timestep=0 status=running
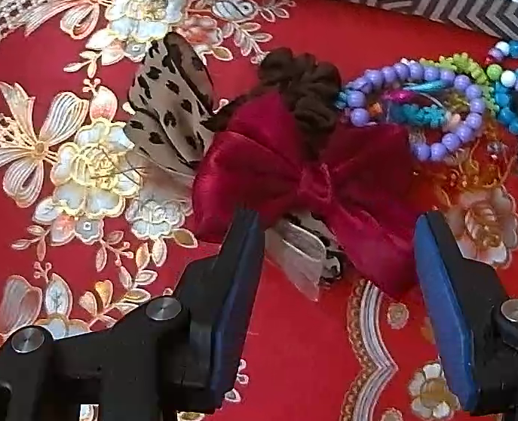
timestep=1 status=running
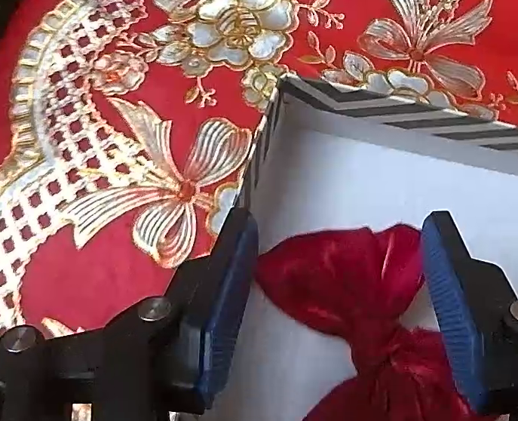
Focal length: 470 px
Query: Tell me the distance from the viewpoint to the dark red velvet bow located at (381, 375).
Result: Approx. 0.147 m.
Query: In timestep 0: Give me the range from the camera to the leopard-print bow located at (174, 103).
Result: Approx. 0.198 m.
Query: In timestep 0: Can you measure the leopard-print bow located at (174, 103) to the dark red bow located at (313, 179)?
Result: Approx. 0.069 m.
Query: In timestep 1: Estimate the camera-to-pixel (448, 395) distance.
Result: Approx. 0.147 m.
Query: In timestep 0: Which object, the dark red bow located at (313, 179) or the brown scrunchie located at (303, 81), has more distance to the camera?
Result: The brown scrunchie.
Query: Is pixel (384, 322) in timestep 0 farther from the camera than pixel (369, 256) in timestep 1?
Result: Yes.
